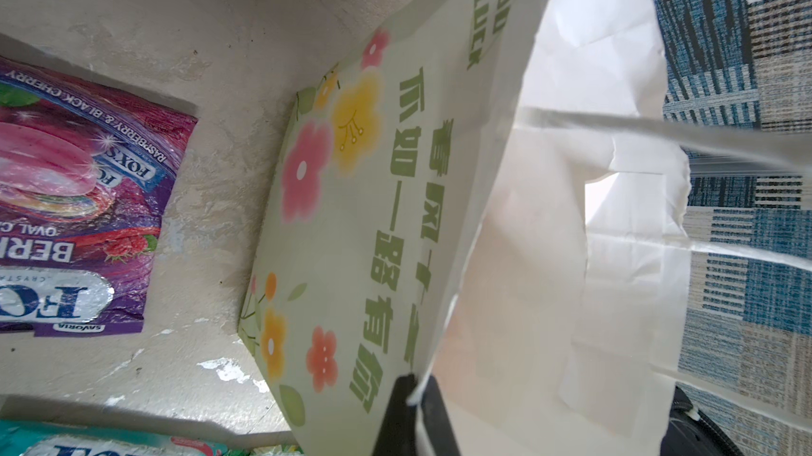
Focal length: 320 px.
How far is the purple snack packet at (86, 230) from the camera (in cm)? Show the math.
Actual size ≈ 15.2 cm
Edge pixels: (86, 81), (86, 334)
Size in pixels = 334 − 81 = 253 px
Depth = focal length × actual size / size in pixels = 320 × 15.2 / 253 = 19.2 cm
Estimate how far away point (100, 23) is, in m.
0.213
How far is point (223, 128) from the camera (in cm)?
26.1
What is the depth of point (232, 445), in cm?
27.7
